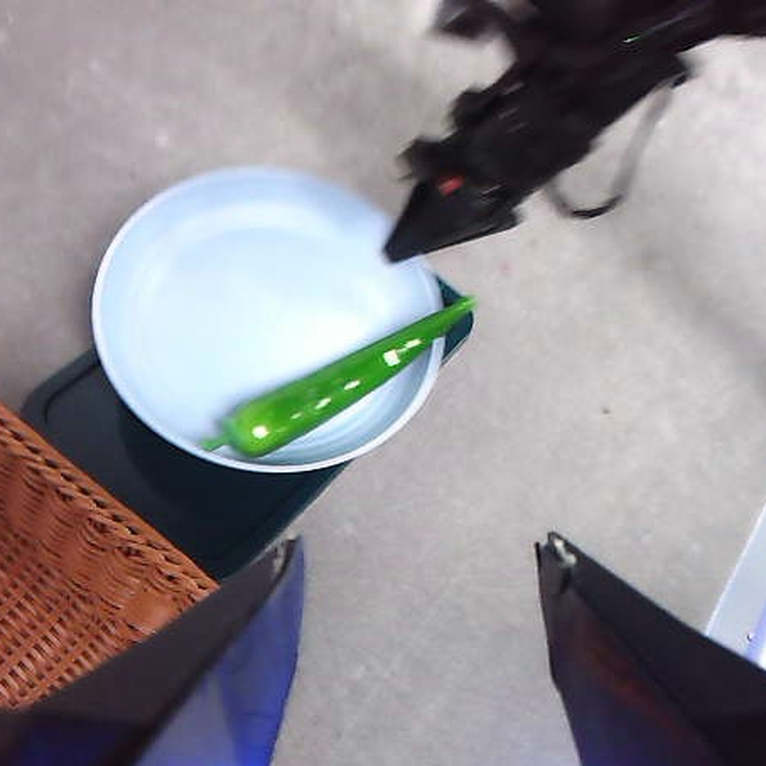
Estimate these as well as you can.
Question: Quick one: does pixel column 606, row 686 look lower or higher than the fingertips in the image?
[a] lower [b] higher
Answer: a

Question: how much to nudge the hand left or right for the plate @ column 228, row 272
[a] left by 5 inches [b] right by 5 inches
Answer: a

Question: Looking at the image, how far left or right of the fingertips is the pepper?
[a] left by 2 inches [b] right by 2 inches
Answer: a

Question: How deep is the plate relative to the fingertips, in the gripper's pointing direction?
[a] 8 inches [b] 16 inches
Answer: b

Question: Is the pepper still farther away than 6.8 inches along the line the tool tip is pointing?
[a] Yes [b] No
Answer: a

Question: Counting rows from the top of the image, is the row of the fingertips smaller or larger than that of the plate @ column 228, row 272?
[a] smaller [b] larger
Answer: b

